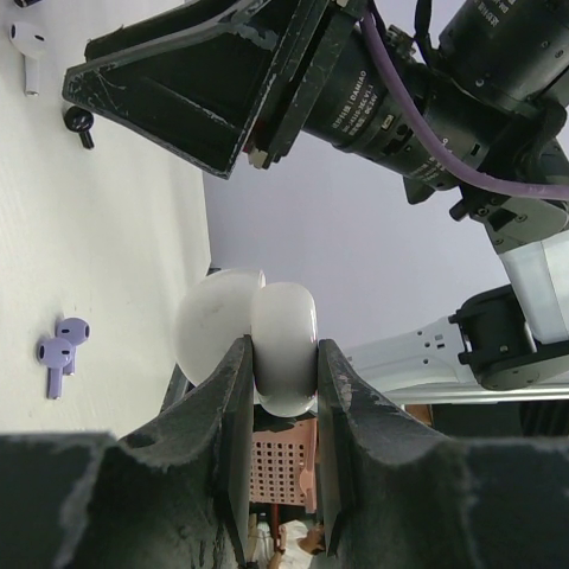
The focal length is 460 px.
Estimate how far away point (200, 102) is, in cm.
20.1
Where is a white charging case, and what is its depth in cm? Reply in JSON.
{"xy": [228, 326], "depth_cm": 15.2}
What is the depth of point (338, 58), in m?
0.21
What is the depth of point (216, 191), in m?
0.79
